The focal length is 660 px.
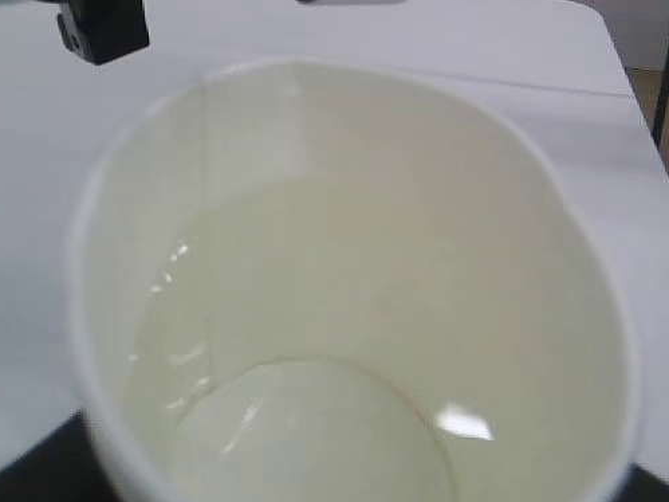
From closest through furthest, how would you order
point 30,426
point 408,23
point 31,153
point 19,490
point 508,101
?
1. point 19,490
2. point 30,426
3. point 31,153
4. point 508,101
5. point 408,23

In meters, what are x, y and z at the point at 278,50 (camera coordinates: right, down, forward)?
(-0.035, -0.126, 0.409)

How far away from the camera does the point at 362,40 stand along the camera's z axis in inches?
16.77

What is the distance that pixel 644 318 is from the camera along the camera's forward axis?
0.25m

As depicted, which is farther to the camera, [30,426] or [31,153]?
[31,153]

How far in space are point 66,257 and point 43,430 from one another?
79 millimetres

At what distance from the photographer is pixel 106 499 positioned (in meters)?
0.08

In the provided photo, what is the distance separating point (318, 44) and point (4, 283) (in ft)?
0.83

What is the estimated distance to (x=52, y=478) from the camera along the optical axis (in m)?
0.08

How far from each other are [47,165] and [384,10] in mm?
272

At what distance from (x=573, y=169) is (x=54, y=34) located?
31.7cm

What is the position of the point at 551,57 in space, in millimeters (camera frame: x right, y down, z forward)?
(137, -122, 420)

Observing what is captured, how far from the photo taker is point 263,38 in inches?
16.59

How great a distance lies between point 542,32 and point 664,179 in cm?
16.9

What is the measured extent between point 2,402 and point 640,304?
0.23m

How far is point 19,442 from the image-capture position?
194 millimetres

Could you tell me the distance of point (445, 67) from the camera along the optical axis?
401 millimetres

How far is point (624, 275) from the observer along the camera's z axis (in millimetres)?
268

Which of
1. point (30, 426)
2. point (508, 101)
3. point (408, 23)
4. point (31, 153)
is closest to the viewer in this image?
point (30, 426)

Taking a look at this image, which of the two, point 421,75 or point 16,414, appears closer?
point 16,414

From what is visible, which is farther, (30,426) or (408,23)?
(408,23)

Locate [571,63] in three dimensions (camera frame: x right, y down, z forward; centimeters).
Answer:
(14.6, -11.6, 41.3)

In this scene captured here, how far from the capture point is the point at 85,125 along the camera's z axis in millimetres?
327
